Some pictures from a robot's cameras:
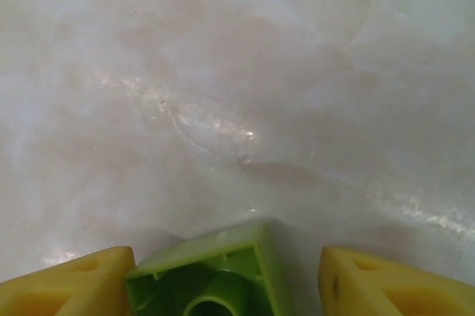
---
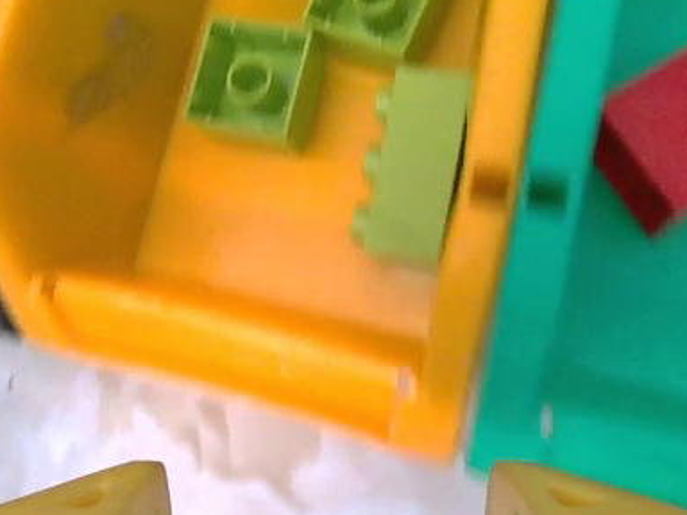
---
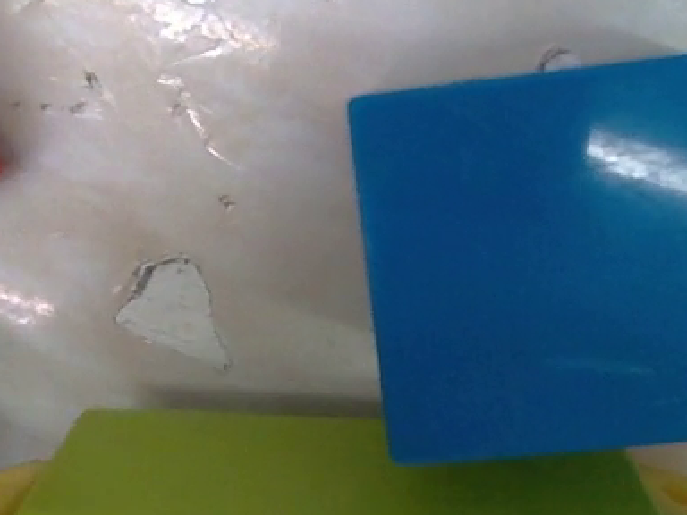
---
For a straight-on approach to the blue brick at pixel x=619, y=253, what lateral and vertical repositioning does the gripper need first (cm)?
Right by 2.4 cm / up by 4.5 cm
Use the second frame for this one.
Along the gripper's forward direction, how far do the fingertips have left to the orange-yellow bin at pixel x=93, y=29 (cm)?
Approximately 11.5 cm
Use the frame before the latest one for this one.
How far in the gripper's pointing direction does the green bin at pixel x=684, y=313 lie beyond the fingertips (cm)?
Approximately 8.3 cm
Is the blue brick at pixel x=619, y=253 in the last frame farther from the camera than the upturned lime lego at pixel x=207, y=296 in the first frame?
Nope
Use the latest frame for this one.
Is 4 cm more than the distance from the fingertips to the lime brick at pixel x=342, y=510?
Yep
